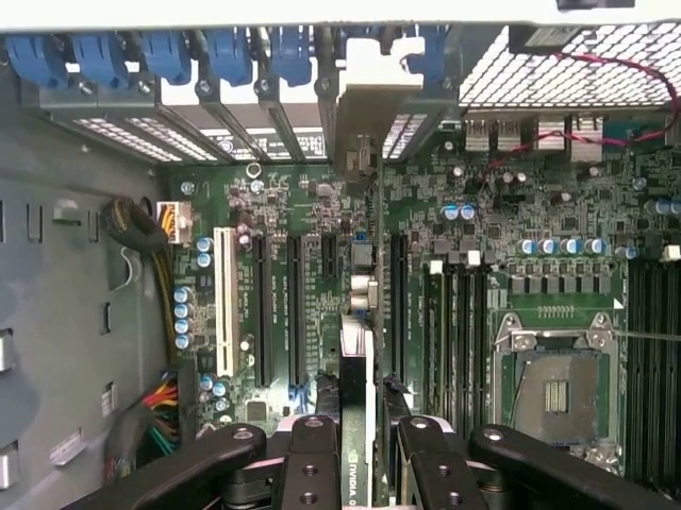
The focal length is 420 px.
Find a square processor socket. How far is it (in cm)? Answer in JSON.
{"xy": [553, 383], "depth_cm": 25.3}
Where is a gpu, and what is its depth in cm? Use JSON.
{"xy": [359, 356], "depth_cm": 13.1}
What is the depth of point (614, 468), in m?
0.252
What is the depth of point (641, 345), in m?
0.251
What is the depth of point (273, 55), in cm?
13.0
